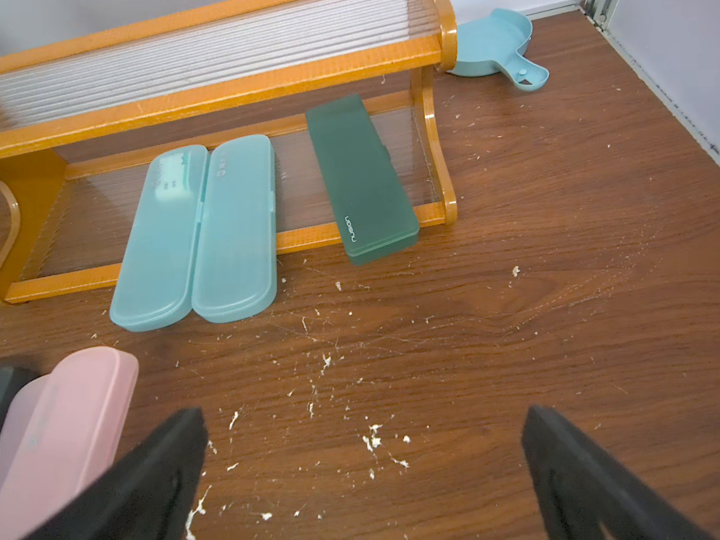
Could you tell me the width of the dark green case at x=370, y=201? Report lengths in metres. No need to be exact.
I'd say 0.07 m.
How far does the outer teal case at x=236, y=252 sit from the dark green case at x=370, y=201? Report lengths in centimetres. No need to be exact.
Around 14 cm, point to point.
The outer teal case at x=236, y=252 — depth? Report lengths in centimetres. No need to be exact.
Roughly 34 cm.
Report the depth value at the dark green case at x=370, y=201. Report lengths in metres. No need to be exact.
Somewhere near 0.34 m.
